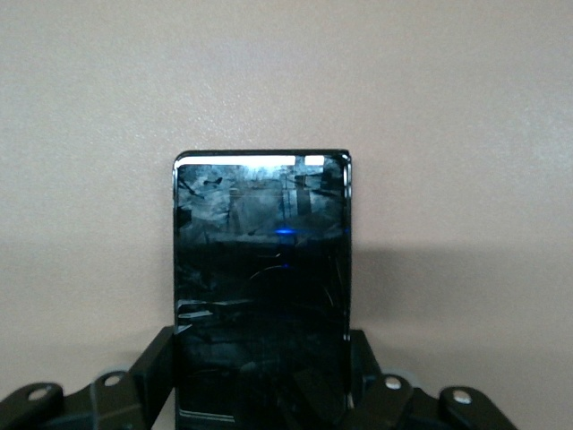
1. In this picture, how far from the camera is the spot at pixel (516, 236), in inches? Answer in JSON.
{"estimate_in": 6.0}
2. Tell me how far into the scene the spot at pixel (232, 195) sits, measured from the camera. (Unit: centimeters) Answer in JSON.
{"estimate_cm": 13.5}
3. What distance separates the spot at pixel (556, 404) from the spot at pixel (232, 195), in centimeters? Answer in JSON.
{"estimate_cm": 17.1}
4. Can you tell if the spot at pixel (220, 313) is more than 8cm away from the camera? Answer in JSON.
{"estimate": true}
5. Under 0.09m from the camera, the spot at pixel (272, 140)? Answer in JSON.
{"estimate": false}
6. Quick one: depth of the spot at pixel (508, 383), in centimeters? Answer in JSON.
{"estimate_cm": 15.4}
